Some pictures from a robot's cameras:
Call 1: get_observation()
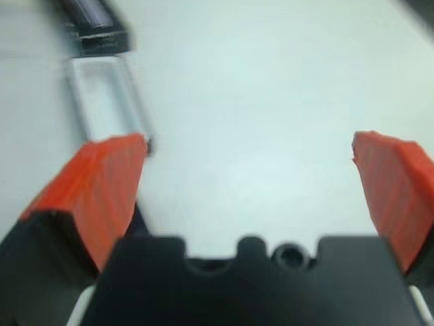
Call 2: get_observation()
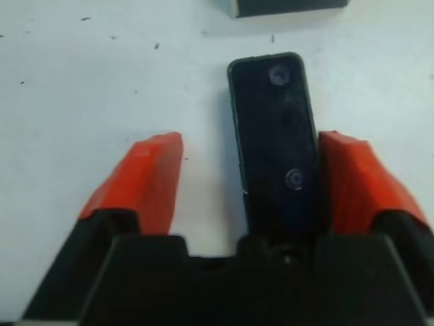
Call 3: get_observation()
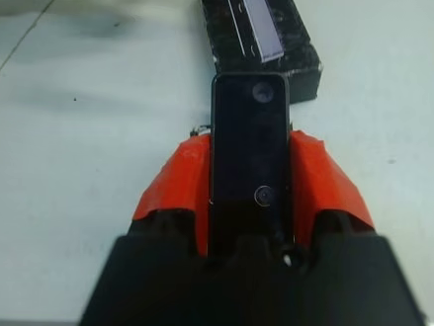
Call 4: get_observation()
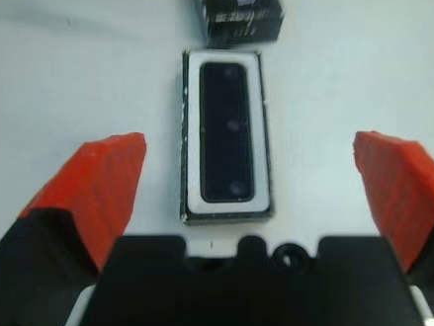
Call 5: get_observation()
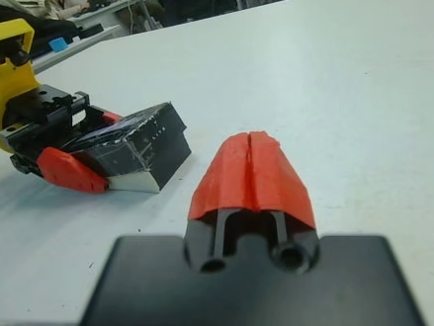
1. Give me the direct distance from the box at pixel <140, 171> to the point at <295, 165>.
10.3 centimeters
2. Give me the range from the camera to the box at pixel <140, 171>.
20.5 centimeters
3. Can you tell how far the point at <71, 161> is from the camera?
22.3 centimeters
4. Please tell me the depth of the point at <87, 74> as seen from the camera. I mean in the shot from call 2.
12.4 centimeters
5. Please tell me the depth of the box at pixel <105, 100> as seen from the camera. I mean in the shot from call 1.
27.0 centimeters
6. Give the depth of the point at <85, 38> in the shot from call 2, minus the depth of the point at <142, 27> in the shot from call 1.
-21.0 centimeters
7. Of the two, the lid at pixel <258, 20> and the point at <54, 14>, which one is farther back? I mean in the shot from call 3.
The point at <54, 14>
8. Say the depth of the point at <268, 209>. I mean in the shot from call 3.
10.4 centimeters
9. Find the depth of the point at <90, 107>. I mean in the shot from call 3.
18.7 centimeters
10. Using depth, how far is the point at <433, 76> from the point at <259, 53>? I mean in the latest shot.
21.5 centimeters
